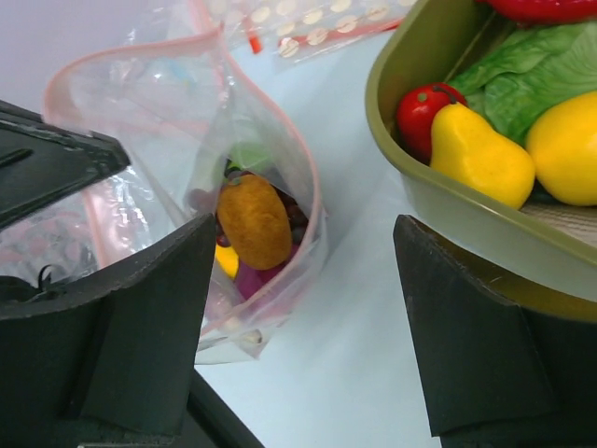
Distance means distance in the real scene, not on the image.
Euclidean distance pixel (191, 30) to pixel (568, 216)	60.3 centimeters
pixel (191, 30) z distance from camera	62.3 centimeters
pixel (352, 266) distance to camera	40.0 centimeters
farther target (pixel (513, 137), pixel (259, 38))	pixel (259, 38)
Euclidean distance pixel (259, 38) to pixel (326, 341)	46.1 centimeters
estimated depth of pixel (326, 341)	37.1 centimeters
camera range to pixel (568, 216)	25.6 centimeters
